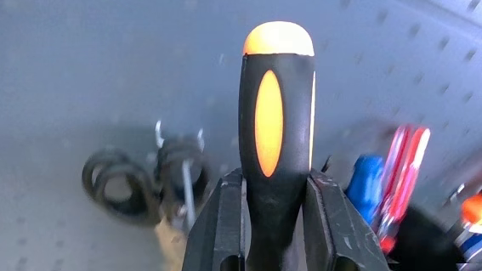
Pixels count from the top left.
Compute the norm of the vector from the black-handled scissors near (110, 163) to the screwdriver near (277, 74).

about 119 mm

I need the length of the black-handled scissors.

about 53 mm

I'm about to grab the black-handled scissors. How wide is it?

about 31 mm

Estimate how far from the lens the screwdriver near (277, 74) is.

about 103 mm

